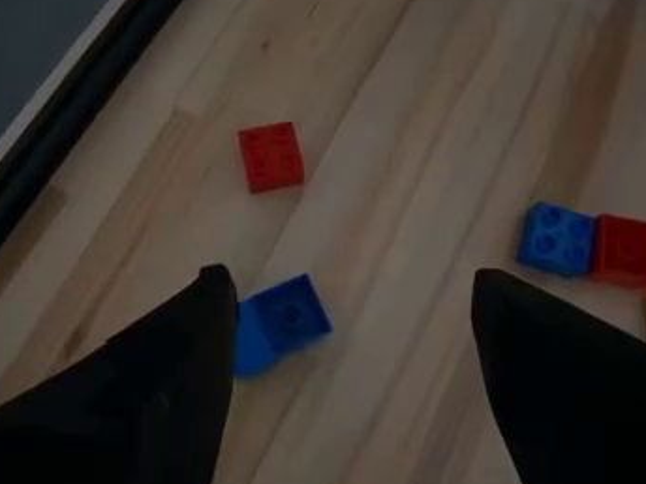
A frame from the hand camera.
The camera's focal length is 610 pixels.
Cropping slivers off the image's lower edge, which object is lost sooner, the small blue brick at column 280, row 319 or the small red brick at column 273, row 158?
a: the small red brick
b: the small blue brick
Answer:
b: the small blue brick
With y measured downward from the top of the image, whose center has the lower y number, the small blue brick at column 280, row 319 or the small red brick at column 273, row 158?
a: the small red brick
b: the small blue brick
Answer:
a: the small red brick
